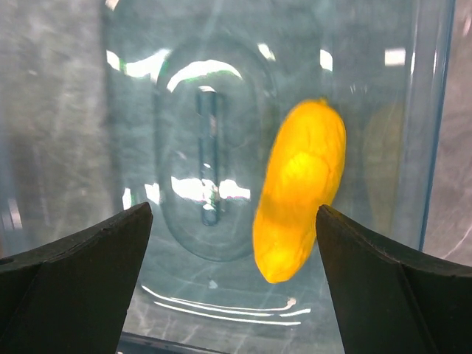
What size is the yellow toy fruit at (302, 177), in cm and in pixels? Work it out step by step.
Physical size ≈ 12.4 cm
Opposite edges: (273, 282), (324, 99)
Apparent size = √((324 − 273)² + (282 − 99)²) = 190 px
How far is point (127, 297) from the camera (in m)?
0.12
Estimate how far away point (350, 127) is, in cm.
20.3
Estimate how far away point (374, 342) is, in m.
0.08
